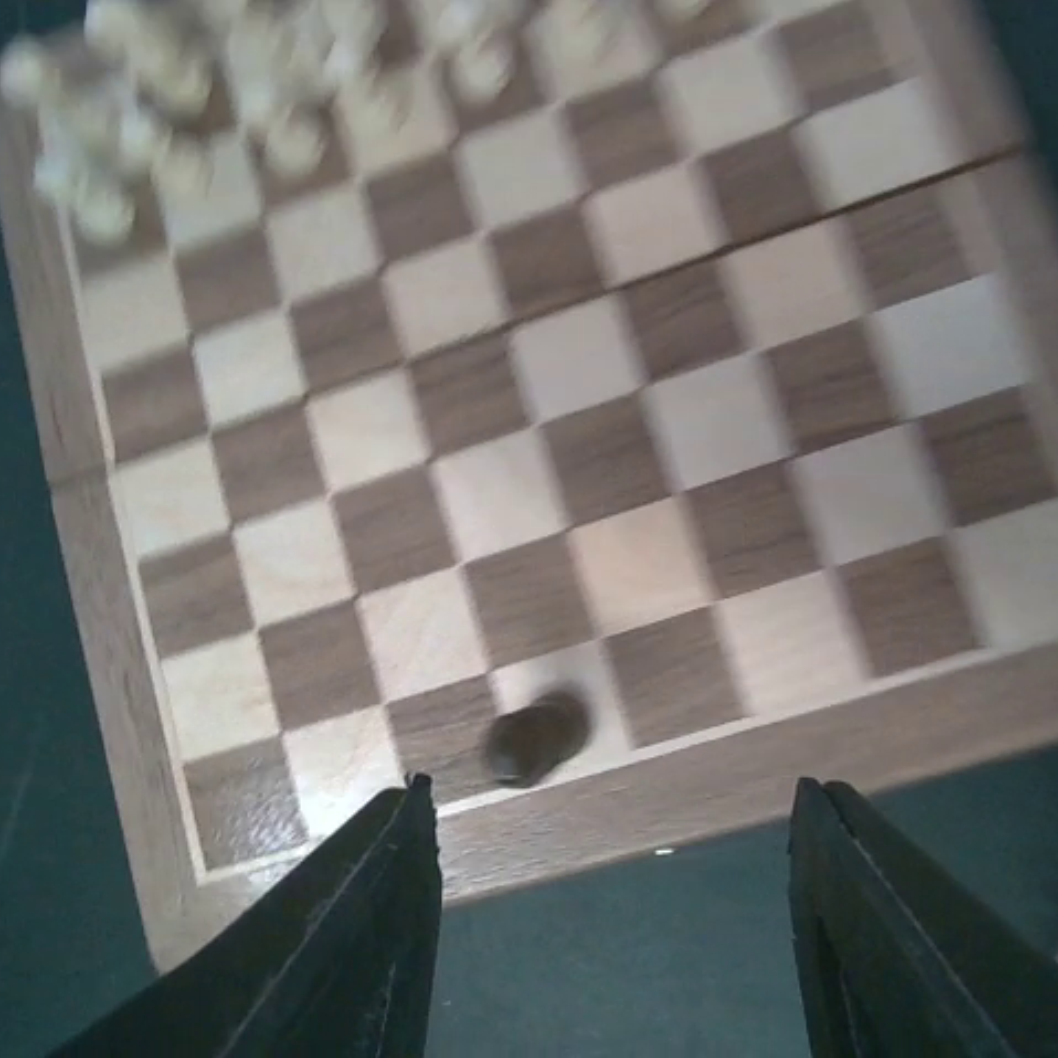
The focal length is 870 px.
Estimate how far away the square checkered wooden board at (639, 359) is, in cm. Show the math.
Actual size ~ 25.4 cm
Edges: (114, 520), (997, 250)
Size in pixels = sqrt((997 - 114)**2 + (520 - 250)**2) = 923 px
Depth = focal length * actual size / size in pixels = 870 * 25.4 / 923 = 23.9 cm
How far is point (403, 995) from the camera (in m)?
0.082
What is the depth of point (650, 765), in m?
0.220
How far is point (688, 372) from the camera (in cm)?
22.9
